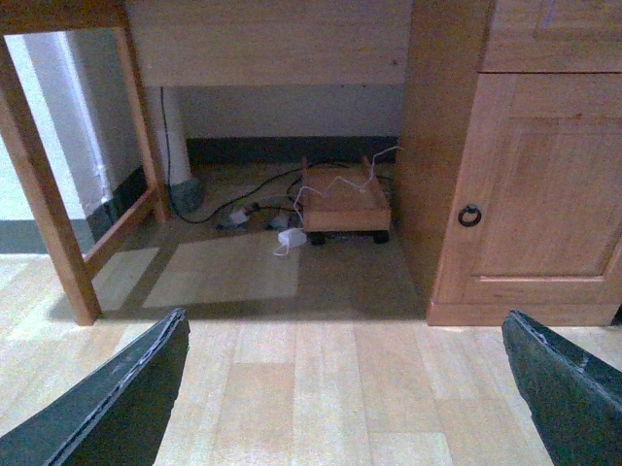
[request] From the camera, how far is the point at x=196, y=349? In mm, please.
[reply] 815
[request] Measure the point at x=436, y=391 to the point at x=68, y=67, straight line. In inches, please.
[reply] 43.2
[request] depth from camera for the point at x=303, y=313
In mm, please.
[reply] 908
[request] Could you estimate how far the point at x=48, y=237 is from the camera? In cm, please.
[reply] 74.1
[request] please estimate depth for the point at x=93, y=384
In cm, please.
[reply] 7.2
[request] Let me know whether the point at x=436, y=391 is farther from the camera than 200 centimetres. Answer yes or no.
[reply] no
